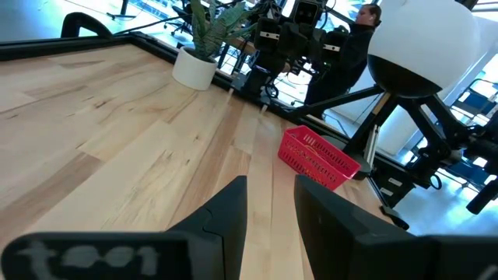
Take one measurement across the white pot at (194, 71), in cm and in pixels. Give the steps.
Real size ≈ 9.9 cm
Edge pixels: (176, 60), (212, 78)
Apparent size = √((212 − 176)² + (78 − 60)²) = 40 px
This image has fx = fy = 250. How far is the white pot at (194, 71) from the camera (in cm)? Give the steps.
Depth = focal length × real size ÷ apparent size = 250 × 9.9 ÷ 40 = 61.9 cm
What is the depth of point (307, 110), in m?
0.75
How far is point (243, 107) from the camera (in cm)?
68.0
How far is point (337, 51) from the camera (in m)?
0.54
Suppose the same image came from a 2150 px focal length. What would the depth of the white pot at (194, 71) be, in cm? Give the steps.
Depth = focal length × real size ÷ apparent size = 2150 × 9.9 ÷ 40 = 532.1 cm
